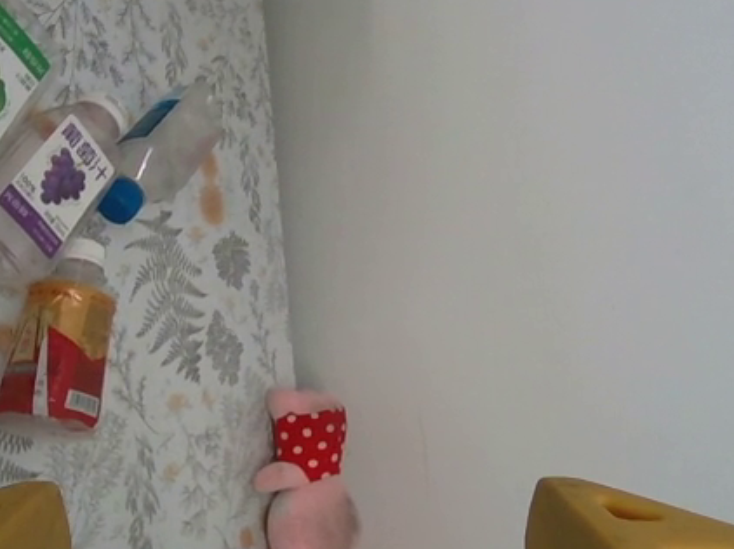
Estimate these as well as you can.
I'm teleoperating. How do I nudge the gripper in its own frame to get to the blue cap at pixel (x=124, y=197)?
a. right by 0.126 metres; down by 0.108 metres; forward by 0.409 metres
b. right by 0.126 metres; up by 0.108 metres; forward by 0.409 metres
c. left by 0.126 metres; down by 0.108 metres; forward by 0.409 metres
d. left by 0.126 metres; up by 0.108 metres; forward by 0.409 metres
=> c
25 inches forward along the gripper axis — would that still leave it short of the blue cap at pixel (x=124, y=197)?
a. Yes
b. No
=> b
